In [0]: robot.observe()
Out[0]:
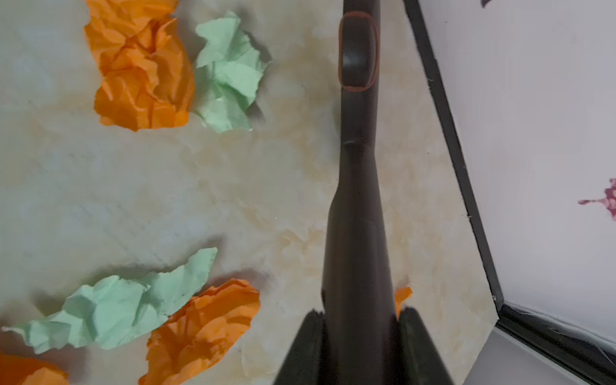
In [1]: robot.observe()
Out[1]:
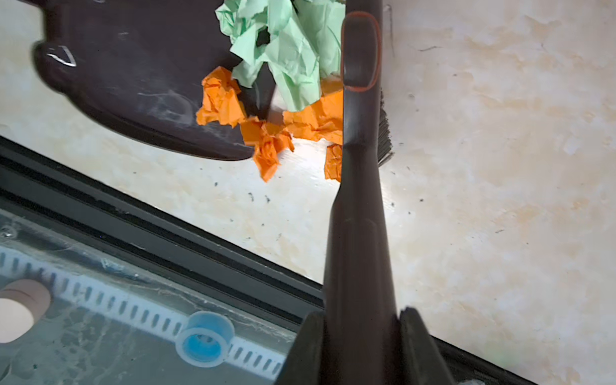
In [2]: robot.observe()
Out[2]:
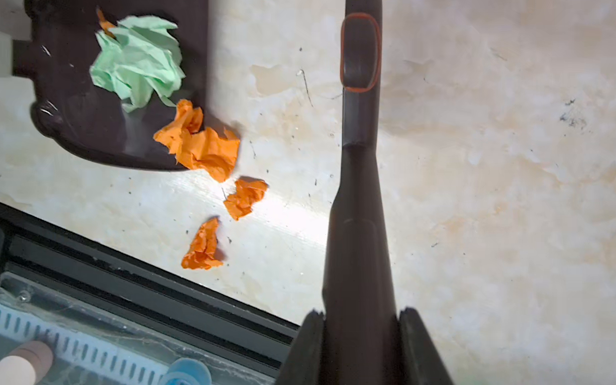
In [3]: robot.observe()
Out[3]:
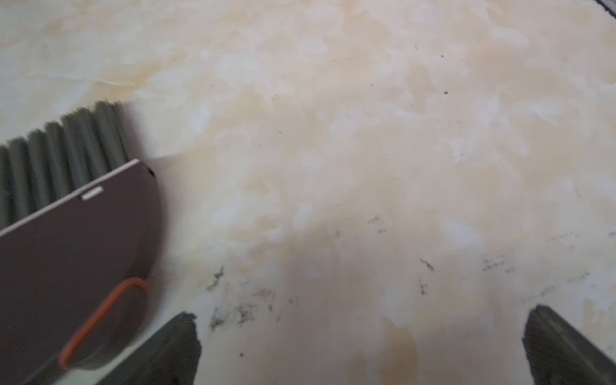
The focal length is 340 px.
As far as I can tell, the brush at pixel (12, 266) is 15.9 cm from the camera.
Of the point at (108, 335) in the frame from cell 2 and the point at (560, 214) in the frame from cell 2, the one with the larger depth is the point at (108, 335) in the frame from cell 2.
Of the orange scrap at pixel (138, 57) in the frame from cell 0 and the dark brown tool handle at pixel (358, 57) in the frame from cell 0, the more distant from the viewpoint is the orange scrap.
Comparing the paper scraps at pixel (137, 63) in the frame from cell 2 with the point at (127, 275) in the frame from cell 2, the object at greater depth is the point at (127, 275) in the frame from cell 2.
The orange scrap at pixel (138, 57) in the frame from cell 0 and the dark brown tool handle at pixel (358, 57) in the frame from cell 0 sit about 12.2 cm from each other.
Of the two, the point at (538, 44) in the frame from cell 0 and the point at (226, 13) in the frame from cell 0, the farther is the point at (538, 44) in the frame from cell 0.
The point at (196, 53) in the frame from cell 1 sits 25.4 cm from the camera.
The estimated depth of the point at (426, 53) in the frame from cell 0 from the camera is 31.9 cm.
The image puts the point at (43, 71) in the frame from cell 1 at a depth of 27.6 cm.
